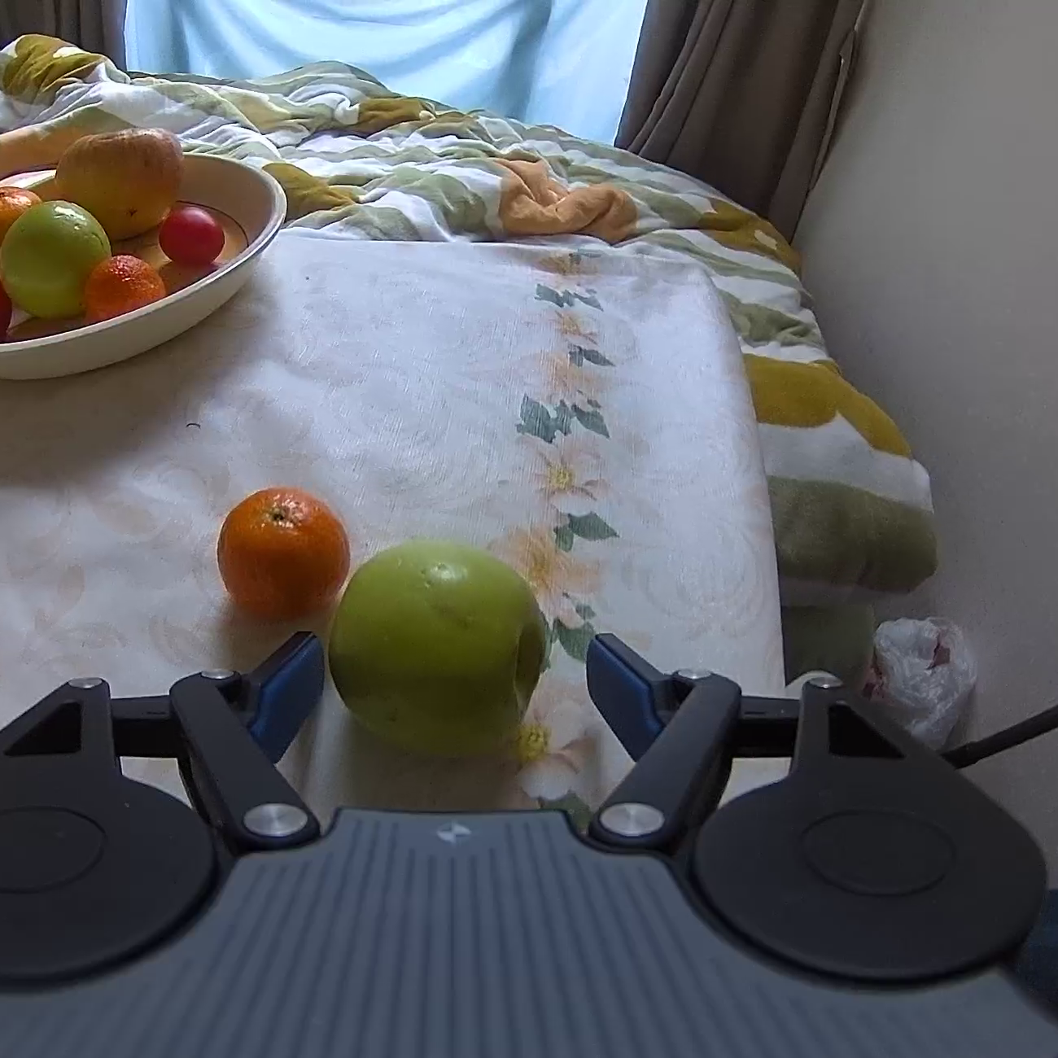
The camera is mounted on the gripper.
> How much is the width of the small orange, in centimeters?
About 3.7cm
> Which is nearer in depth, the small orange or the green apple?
The green apple
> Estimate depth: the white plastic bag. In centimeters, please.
About 48.3cm
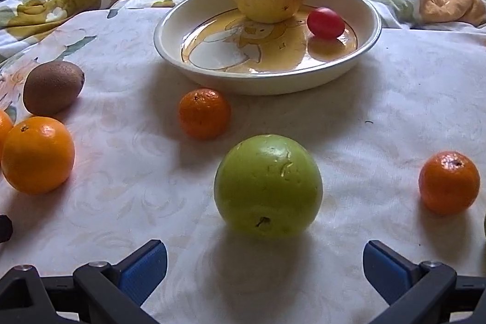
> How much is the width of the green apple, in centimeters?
About 5.2cm
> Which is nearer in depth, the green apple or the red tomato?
The green apple
